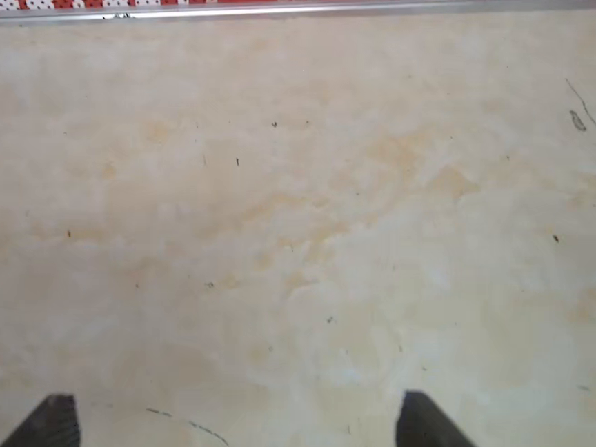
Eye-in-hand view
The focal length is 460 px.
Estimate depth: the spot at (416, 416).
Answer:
9.5 centimetres
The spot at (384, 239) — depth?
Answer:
33.9 centimetres
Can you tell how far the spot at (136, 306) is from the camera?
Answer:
28.4 centimetres
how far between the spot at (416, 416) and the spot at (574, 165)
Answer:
37.5 centimetres
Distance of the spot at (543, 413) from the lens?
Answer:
30.1 centimetres
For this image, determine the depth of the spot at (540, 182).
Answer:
38.9 centimetres
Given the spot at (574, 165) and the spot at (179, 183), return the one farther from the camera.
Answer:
the spot at (574, 165)
